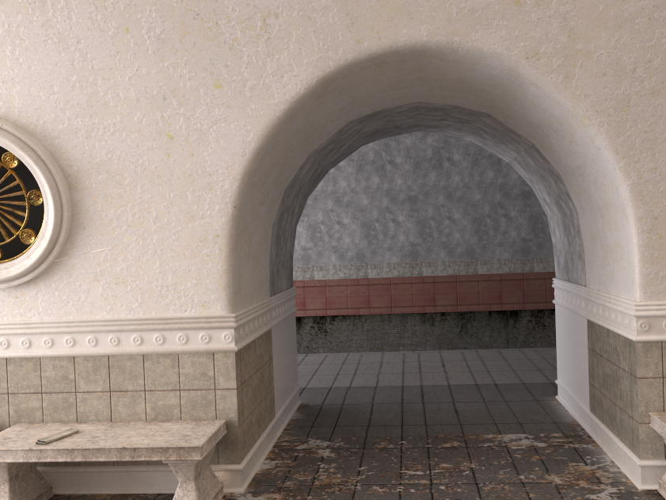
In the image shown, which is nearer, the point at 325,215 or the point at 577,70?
the point at 577,70

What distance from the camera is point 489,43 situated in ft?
13.5

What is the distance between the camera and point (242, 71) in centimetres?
433

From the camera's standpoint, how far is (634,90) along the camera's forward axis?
4.21 meters

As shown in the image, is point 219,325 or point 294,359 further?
point 294,359

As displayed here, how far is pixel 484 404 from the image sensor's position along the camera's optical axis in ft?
23.0

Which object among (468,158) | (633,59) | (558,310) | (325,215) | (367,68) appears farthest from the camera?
(325,215)

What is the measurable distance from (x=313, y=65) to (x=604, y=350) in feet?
10.1

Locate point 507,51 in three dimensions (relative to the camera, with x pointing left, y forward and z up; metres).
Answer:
(-1.03, 4.14, 1.17)

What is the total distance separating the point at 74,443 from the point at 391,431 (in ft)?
9.15

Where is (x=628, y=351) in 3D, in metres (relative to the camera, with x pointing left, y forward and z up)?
(-2.01, 4.74, -0.69)

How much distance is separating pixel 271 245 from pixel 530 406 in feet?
9.86

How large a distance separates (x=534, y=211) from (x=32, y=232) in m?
9.45

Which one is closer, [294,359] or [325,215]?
[294,359]

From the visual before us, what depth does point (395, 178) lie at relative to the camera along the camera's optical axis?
12379 mm

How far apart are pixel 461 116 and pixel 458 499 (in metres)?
3.40

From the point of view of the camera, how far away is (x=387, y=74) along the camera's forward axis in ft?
15.6

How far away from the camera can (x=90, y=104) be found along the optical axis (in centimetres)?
452

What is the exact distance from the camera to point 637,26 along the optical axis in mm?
4001

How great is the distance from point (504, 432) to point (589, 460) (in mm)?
940

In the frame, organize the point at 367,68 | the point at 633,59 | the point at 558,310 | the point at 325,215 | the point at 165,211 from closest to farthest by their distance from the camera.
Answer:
the point at 633,59 < the point at 367,68 < the point at 165,211 < the point at 558,310 < the point at 325,215

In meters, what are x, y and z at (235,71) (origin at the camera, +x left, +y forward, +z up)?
(0.60, 4.33, 1.09)

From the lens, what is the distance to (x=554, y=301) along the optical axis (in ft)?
23.1
